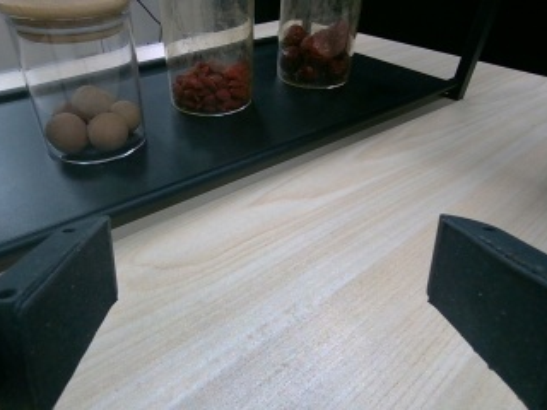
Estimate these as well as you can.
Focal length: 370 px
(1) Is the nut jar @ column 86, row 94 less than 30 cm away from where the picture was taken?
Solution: yes
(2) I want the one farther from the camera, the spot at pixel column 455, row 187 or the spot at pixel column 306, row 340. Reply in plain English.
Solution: Depth comparison of the spot at pixel column 455, row 187 and the spot at pixel column 306, row 340: the farther is the spot at pixel column 455, row 187.
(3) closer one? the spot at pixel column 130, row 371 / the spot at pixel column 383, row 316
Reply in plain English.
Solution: Between the spot at pixel column 130, row 371 and the spot at pixel column 383, row 316, the one that comes first in depth is the spot at pixel column 130, row 371.
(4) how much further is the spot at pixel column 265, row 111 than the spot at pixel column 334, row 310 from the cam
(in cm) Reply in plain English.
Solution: Relative to the spot at pixel column 334, row 310, the spot at pixel column 265, row 111 is further back by 12.9 cm.
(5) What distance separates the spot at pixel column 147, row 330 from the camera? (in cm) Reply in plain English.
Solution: The image puts the spot at pixel column 147, row 330 at a depth of 14.1 cm.
